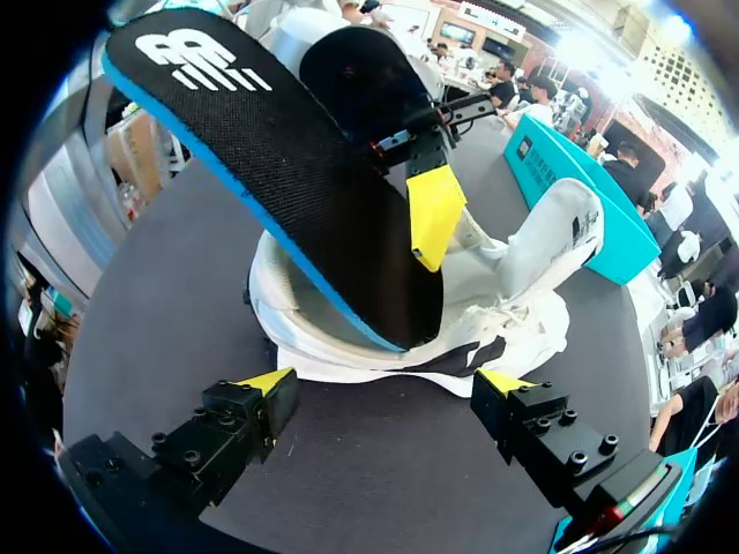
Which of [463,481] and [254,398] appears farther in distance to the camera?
[463,481]

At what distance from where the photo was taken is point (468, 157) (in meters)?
0.452

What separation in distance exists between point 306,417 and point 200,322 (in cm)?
13.2

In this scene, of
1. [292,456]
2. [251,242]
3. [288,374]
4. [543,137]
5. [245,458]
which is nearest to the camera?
[245,458]

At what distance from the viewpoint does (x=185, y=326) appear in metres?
0.171

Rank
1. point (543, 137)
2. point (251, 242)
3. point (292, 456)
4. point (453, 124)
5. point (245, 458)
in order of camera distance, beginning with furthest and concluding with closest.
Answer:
1. point (543, 137)
2. point (251, 242)
3. point (292, 456)
4. point (453, 124)
5. point (245, 458)

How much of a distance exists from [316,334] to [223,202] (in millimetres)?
265

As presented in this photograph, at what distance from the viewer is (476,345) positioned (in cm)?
14.6

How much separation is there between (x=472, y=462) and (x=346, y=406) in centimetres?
12.3

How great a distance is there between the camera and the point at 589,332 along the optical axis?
266 millimetres

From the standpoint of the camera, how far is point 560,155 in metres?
0.297

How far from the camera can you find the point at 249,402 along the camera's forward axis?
62 millimetres

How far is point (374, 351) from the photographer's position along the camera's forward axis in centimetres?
12.8

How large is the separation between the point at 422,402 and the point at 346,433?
0.221ft

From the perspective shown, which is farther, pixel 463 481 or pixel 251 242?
pixel 251 242

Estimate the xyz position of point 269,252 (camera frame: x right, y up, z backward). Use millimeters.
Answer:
(-53, 14, -101)

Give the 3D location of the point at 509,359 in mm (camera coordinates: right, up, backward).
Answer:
(98, -60, -168)

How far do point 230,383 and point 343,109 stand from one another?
6.29 inches

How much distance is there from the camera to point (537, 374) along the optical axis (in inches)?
8.57

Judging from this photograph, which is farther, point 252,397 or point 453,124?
point 453,124

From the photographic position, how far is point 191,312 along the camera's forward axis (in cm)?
17.9

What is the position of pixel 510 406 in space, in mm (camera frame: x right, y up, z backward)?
(43, -42, -68)

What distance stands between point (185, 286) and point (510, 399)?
0.282 m
